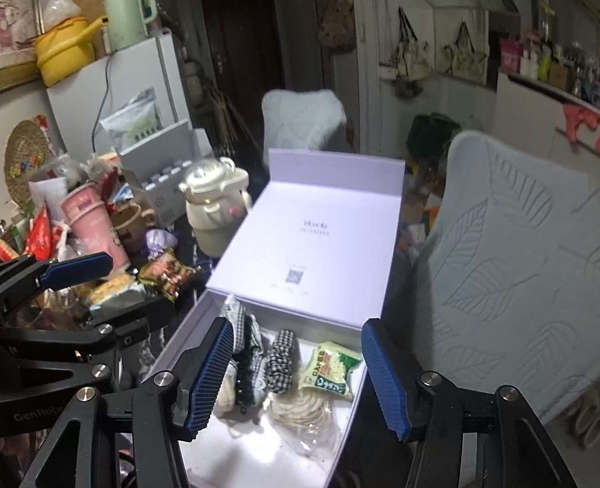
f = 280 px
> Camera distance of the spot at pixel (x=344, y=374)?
approximately 28.8 cm
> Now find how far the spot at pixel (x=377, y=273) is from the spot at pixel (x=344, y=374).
approximately 12.6 cm
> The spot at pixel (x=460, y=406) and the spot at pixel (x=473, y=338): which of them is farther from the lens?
the spot at pixel (x=473, y=338)
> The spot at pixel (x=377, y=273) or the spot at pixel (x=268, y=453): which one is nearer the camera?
the spot at pixel (x=268, y=453)
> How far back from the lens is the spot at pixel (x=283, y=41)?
approximately 298.8 cm
